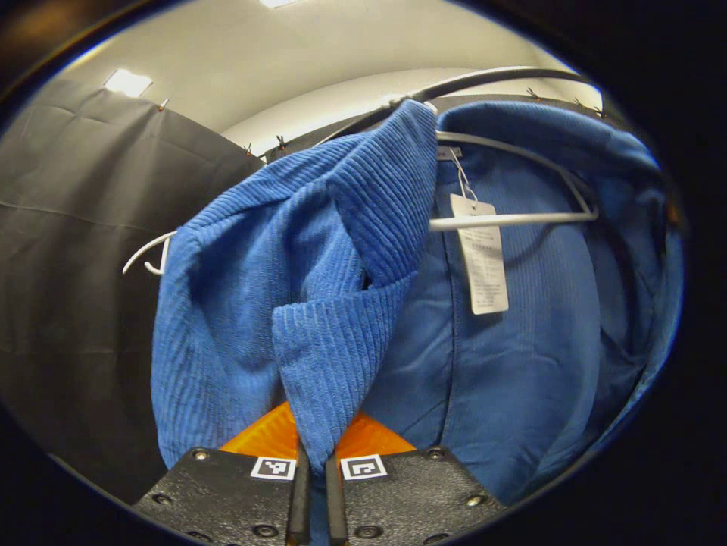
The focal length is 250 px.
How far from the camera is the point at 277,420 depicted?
0.092m

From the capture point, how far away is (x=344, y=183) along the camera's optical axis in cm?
10.2

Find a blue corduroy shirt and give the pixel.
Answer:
[320, 288]

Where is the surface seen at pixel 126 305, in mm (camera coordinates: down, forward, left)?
(94, 387, 595)

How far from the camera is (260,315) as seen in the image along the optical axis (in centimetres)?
13.0

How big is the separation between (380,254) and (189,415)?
0.465 ft

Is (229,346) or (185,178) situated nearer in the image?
(229,346)

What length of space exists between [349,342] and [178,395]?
0.104 meters

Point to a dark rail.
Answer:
(493, 76)

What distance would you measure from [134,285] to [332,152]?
0.649 meters

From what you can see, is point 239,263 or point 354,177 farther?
point 239,263

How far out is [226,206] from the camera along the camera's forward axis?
0.134 meters

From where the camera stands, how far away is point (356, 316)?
0.323ft

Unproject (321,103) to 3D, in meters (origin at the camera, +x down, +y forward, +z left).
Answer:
(-1.526, 1.455, 0.248)

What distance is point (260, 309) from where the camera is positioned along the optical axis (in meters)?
0.131

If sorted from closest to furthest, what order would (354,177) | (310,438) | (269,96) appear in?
(310,438)
(354,177)
(269,96)

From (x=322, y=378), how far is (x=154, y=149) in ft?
3.017

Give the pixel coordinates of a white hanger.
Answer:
(510, 220)

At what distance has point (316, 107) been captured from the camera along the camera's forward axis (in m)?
1.463

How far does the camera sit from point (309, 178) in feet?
0.496

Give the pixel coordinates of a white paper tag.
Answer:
(481, 254)
